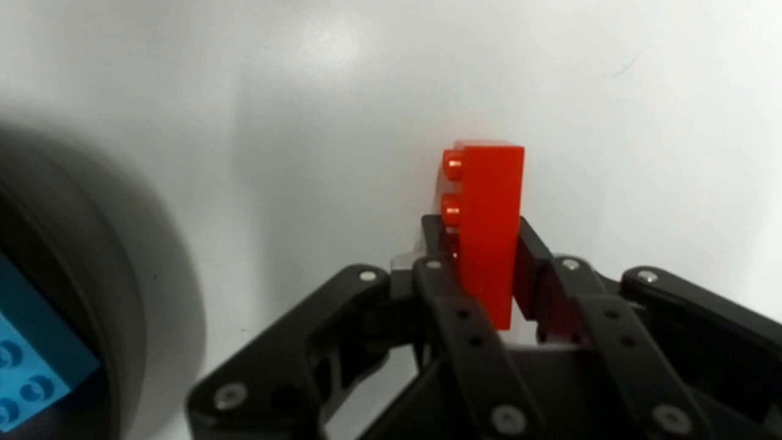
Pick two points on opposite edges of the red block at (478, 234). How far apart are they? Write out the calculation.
Real size ≈ 2.4 cm
Edges: (446, 233), (517, 237)
Apparent size = √((517 − 446)² + (237 − 233)²) = 71 px
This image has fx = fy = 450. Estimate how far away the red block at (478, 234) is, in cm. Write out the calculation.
Depth = focal length × real size ÷ apparent size = 450 × 2.4 ÷ 71 = 15.2 cm
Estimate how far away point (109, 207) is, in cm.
17.0
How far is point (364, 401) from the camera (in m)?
0.200
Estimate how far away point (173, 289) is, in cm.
18.0
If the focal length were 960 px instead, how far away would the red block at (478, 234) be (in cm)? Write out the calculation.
Depth = focal length × real size ÷ apparent size = 960 × 2.4 ÷ 71 = 32.5 cm
